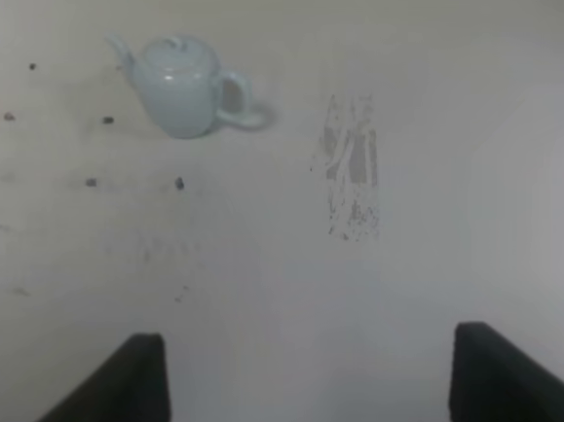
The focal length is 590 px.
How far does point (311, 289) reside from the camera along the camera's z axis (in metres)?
0.414

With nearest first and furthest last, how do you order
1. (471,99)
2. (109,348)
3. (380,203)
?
(109,348), (380,203), (471,99)

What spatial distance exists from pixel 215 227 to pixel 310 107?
14.8 cm

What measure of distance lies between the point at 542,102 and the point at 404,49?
13.5 centimetres

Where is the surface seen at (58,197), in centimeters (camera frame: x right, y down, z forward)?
(-16.9, -1.0, 45.5)

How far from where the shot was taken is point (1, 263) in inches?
16.61

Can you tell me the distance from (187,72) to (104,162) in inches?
3.97

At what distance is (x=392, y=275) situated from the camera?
42.2 cm

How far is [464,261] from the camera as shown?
43.1cm

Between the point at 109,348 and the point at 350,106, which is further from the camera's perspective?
the point at 350,106

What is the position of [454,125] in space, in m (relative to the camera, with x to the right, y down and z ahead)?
(0.149, -0.074, 0.513)

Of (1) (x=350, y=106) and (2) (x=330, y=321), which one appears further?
(1) (x=350, y=106)

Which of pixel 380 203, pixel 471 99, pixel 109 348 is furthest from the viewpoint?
pixel 471 99

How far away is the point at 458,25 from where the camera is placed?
598 millimetres

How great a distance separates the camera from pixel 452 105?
0.528 meters

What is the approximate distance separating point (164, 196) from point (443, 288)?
0.715 ft

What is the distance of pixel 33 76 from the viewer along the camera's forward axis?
1.763 feet

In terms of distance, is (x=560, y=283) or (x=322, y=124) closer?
(x=560, y=283)

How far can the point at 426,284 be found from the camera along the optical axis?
0.419 metres

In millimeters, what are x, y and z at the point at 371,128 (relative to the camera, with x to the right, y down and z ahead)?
(77, -71, 509)

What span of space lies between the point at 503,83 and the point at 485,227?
170 millimetres

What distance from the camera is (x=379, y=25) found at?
1.949 feet

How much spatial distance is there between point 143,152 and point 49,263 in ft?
0.382
